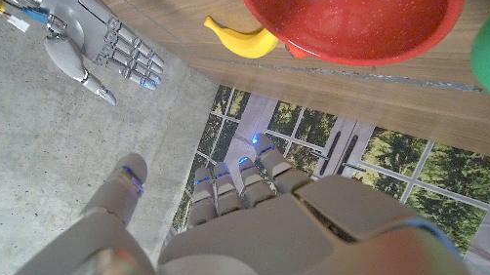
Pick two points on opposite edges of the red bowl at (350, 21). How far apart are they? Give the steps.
Real span ≈ 15.4 cm
Edges: (261, 23), (454, 23)
Span in pixels = 454 - 261 = 193 px
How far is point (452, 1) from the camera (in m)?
0.123
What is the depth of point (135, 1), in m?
0.530
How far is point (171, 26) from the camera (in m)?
0.583
